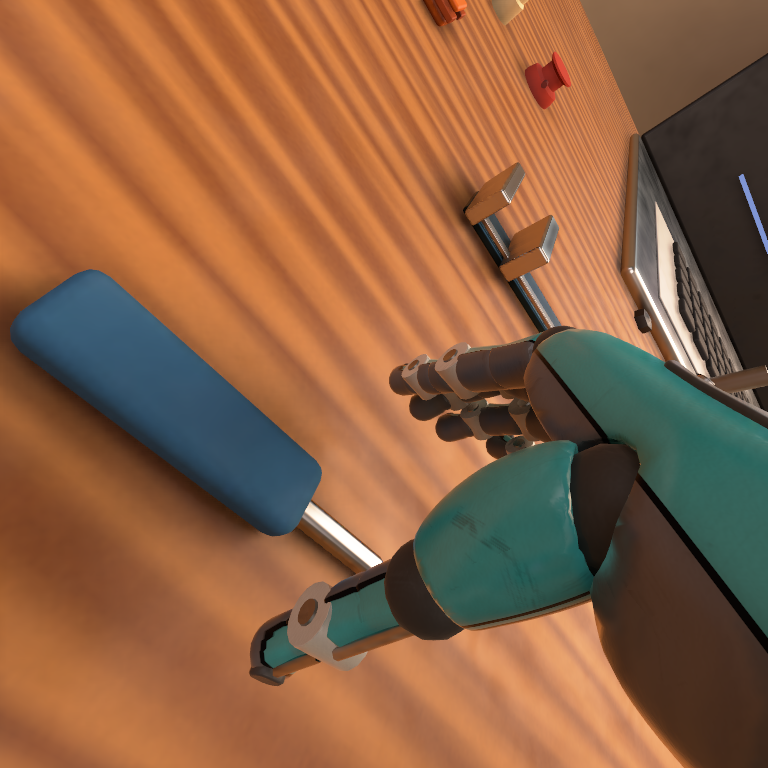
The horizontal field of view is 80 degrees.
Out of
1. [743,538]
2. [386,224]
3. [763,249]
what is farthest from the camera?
[763,249]

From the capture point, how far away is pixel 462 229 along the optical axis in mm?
268

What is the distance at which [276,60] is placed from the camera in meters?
0.19

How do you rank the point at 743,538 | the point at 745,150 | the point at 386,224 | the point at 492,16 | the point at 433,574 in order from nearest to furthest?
1. the point at 743,538
2. the point at 433,574
3. the point at 386,224
4. the point at 492,16
5. the point at 745,150

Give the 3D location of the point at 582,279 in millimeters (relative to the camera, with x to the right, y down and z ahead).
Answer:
(181, -95, 414)

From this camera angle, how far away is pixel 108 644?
0.10m

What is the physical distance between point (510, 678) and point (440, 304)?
16.8 cm

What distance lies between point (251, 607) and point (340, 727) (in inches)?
1.77

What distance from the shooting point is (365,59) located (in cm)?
24.1

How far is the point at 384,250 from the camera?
0.676 ft

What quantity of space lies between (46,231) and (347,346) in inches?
3.73

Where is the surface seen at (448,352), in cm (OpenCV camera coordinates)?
(1.6, -0.8, 11.5)

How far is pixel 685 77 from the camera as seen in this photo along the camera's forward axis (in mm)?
1488

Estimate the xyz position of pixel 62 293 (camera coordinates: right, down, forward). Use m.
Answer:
(-0.068, -0.019, 0.096)

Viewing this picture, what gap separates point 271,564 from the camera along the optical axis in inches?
4.99

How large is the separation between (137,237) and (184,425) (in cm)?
5.7

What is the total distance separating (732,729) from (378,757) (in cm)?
13.0

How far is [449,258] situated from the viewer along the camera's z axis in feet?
0.81

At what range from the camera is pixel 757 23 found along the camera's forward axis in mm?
1352

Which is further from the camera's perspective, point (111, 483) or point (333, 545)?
point (333, 545)

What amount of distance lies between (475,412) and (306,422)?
0.05 m

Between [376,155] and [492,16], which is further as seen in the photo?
[492,16]

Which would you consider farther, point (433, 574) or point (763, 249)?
point (763, 249)
